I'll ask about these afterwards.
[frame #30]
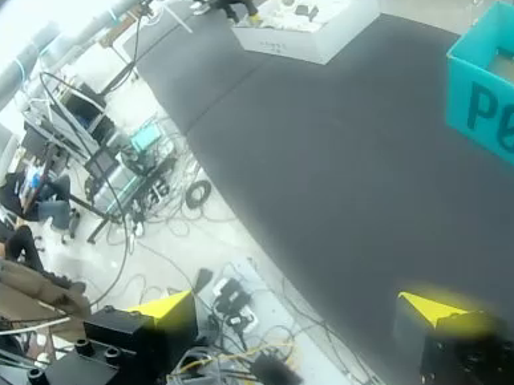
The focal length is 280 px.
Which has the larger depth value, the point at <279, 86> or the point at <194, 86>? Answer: the point at <194, 86>
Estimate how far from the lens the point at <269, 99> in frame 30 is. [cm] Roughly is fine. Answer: approx. 68 centimeters
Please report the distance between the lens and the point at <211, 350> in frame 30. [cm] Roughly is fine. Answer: approx. 107 centimeters
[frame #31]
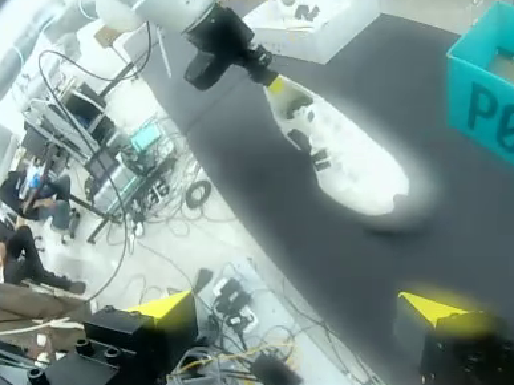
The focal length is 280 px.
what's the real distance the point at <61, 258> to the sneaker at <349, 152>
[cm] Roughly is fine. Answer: approx. 332 centimeters
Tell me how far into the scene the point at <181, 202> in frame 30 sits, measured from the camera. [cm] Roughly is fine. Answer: approx. 184 centimeters
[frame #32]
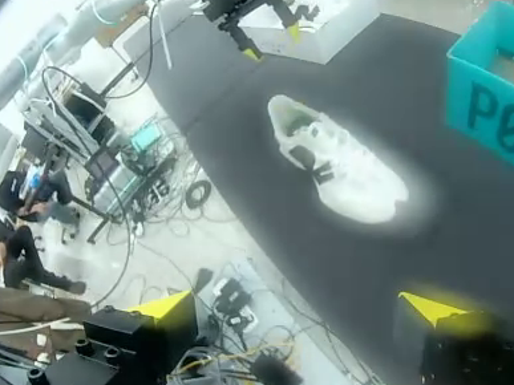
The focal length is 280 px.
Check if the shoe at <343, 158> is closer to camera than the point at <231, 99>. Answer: yep
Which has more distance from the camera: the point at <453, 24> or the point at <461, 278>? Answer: the point at <453, 24>
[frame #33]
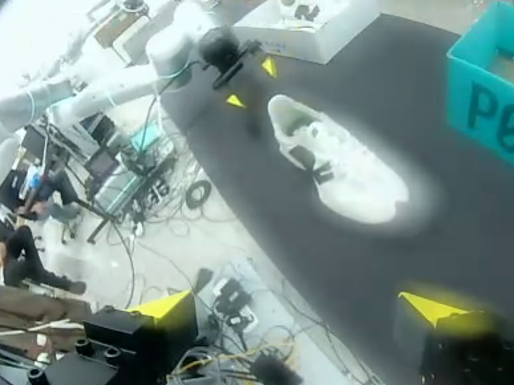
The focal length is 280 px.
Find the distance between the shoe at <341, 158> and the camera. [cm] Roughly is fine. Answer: approx. 40 centimeters
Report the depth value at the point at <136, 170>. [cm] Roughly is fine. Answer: approx. 203 centimeters
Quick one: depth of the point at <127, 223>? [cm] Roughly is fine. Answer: approx. 203 centimeters
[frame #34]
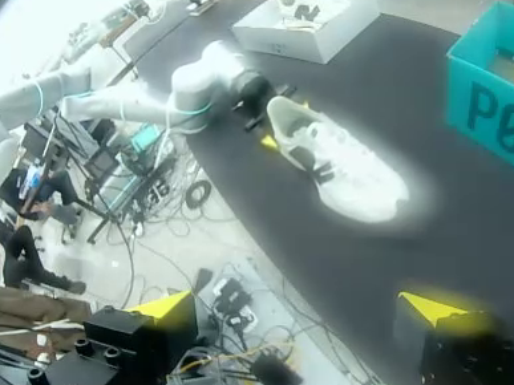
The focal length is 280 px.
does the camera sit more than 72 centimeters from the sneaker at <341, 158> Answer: nope
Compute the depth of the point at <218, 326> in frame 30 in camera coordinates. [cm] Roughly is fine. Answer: approx. 113 centimeters
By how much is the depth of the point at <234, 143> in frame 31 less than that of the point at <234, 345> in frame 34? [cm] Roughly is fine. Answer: 41 centimeters
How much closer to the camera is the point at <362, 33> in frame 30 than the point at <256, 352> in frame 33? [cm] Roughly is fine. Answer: 36 centimeters
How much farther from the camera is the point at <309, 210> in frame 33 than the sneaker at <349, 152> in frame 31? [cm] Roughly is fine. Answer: 12 centimeters
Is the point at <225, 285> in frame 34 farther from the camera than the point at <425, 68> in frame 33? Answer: yep
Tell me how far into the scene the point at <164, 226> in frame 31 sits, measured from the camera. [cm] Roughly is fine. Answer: approx. 181 centimeters
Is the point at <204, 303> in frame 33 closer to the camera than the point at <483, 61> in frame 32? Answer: nope
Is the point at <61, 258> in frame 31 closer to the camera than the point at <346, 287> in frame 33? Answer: nope
